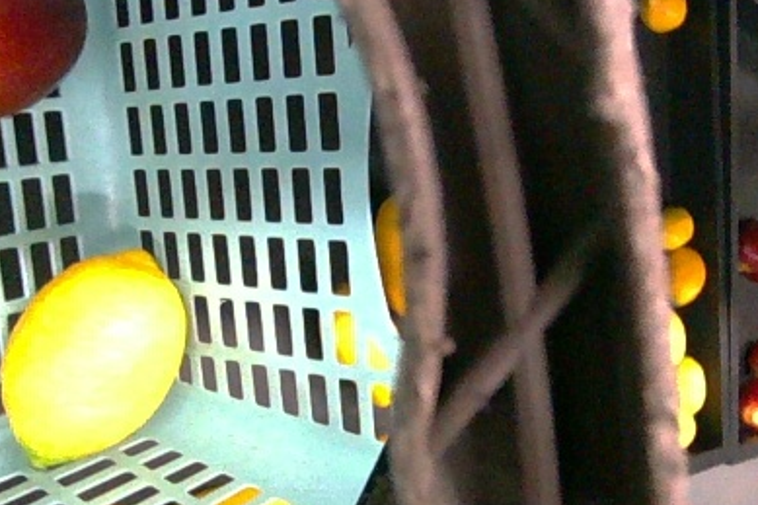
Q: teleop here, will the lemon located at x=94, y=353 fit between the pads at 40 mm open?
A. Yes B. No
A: B.
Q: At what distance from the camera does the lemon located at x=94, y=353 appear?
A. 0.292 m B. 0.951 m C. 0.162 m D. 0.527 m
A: A.
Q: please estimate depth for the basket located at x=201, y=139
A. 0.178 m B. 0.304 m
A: B.
